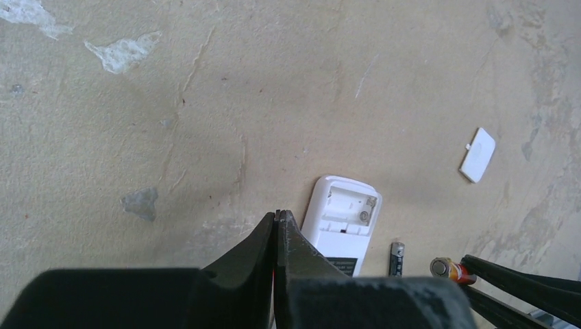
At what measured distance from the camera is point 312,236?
184 millimetres

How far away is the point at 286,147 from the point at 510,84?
0.28 m

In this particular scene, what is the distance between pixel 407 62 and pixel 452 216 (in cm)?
16.4

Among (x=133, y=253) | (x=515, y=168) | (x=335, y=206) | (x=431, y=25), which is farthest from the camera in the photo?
(x=515, y=168)

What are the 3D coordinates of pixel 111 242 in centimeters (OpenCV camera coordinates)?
(-8.9, 3.6, 14.0)

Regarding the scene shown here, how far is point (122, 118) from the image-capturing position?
13.4 cm

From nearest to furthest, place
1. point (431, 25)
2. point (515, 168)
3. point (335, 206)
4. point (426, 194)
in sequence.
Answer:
point (335, 206) → point (431, 25) → point (426, 194) → point (515, 168)

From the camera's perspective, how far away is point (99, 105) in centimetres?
12.8

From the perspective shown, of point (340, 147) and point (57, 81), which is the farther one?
point (340, 147)

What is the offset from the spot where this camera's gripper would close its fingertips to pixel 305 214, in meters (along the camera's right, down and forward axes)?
(0.015, 0.008, 0.049)

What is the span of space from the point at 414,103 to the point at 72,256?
23.9cm

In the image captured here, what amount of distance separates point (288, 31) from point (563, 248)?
1.973 feet

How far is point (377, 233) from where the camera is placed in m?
0.24

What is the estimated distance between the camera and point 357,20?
0.19 metres

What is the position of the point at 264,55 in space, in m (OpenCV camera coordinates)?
(-0.017, -0.062, 0.163)

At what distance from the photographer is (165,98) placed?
142 millimetres

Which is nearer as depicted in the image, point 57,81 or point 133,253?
point 57,81

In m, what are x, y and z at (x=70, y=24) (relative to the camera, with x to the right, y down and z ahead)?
(-0.092, -0.058, 0.119)

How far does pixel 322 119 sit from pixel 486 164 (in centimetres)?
20.7

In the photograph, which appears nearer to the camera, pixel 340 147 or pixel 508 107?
pixel 340 147

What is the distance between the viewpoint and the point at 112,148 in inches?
5.28

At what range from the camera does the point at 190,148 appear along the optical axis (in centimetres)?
15.2

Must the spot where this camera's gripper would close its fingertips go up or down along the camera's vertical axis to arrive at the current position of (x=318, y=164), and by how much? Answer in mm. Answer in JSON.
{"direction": "up", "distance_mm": 26}

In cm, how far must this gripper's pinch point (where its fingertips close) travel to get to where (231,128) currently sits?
5.4

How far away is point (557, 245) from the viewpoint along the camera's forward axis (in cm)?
47.3

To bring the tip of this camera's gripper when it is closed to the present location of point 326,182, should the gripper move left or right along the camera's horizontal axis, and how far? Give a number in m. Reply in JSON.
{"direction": "right", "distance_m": 0.028}

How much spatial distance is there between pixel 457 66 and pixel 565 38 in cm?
22.2
